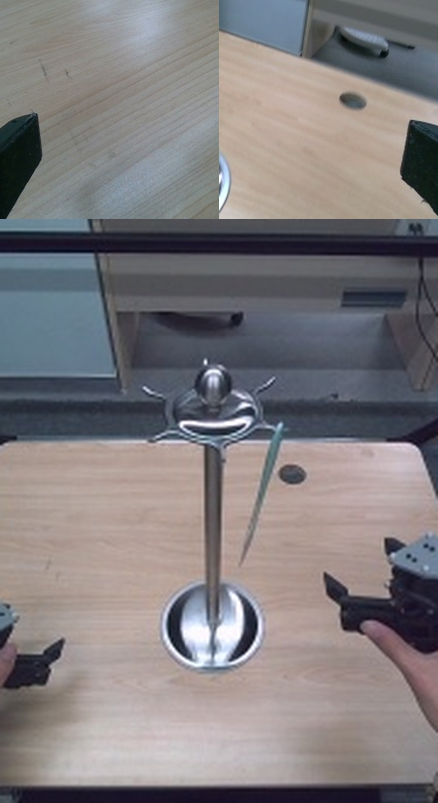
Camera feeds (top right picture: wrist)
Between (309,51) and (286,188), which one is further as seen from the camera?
(309,51)

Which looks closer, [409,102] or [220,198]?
[220,198]

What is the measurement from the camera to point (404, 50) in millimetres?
2213

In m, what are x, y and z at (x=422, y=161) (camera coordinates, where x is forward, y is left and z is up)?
(0.092, -0.030, -0.018)

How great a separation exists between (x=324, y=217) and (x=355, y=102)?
23.7cm

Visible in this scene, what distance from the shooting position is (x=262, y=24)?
1.64 metres

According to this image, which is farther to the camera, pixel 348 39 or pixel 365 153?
pixel 348 39

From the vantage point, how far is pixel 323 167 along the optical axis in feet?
1.14

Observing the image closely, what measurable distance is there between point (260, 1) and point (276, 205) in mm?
1553

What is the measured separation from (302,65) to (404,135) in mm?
248

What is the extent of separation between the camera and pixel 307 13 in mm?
1528

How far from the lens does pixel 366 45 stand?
199.5cm

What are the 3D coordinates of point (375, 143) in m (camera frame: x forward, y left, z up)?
(0.406, -0.068, -0.052)

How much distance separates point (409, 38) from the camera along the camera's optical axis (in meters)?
1.45

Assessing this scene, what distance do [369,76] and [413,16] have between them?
497mm

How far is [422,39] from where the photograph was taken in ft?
4.68

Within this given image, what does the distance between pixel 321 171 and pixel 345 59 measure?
164.7cm

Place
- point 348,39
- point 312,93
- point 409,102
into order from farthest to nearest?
1. point 348,39
2. point 409,102
3. point 312,93

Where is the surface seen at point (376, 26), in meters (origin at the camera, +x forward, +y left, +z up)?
(1.463, -0.250, 0.457)

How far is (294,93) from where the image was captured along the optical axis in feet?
1.51

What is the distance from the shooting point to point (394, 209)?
32.4 cm

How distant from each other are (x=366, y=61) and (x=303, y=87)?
1.53m

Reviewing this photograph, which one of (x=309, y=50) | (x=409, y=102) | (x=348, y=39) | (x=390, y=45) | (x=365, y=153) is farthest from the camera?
(x=390, y=45)
